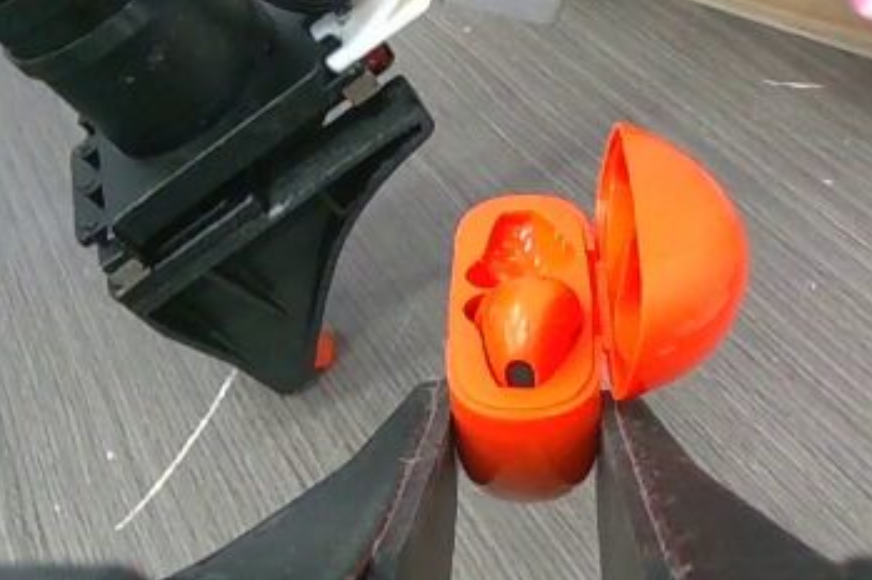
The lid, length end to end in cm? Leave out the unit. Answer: 3.2
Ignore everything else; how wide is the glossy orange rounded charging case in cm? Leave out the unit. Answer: 4.5
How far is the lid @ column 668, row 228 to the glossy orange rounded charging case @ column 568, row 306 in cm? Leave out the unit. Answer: 1.7
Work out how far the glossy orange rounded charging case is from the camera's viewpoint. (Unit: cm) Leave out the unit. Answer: 12.7
